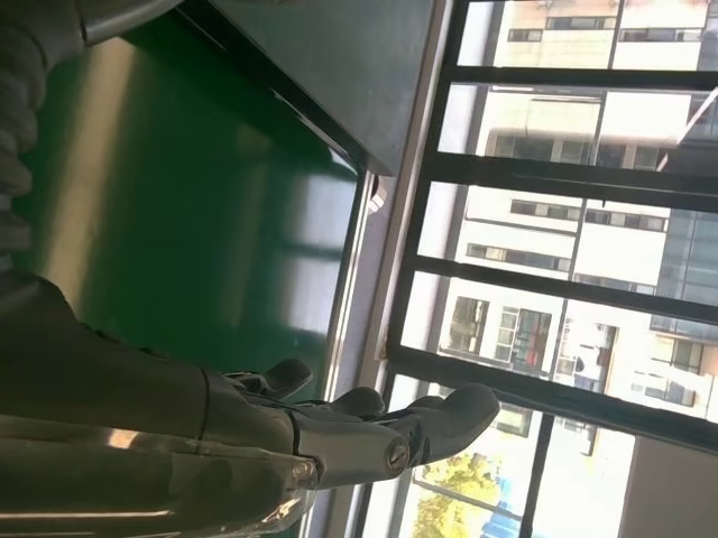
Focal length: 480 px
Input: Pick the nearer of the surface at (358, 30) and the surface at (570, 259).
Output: The surface at (358, 30)
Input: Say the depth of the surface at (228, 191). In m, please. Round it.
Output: 0.5 metres
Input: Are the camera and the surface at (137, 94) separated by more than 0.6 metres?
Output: Nope
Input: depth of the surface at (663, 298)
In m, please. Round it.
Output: 2.3 metres
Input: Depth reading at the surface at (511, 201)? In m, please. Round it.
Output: 2.7 metres
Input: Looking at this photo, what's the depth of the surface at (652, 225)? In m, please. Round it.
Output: 2.4 metres
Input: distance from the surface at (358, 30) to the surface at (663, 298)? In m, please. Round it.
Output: 2.3 metres
